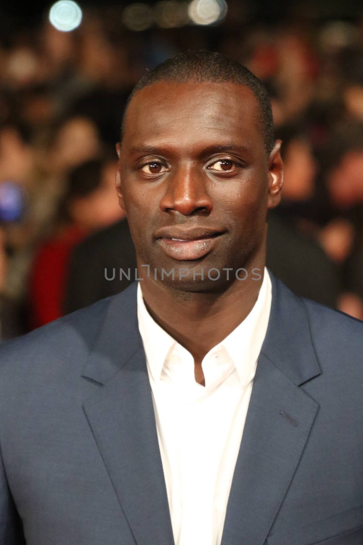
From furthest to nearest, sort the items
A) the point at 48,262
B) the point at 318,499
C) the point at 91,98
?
the point at 91,98
the point at 48,262
the point at 318,499

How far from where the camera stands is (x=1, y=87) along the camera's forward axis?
1108 centimetres

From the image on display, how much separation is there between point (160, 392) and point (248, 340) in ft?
0.77

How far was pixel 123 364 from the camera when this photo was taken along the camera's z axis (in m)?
3.37

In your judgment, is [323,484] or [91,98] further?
[91,98]

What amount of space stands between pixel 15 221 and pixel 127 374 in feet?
17.8

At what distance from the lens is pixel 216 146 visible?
3.03 m

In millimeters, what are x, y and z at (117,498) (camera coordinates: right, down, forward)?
(-134, 469, 3096)

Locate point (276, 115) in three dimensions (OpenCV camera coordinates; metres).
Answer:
(0.54, -0.89, 8.46)

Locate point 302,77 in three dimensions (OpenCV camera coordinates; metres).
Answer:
(0.97, -1.55, 11.87)

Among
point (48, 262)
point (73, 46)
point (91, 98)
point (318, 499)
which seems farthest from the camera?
point (73, 46)

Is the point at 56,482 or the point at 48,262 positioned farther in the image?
the point at 48,262

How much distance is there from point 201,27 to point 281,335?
11.3 metres

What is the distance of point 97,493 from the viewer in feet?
10.2

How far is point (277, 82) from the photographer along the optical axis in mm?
11102

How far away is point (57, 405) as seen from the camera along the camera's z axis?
3256mm

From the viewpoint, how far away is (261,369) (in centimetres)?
331

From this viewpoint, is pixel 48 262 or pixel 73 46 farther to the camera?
pixel 73 46

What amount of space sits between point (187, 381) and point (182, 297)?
0.70 ft

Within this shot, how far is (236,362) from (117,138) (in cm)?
631

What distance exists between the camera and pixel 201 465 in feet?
10.5

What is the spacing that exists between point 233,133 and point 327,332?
607mm

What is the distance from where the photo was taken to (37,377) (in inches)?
131
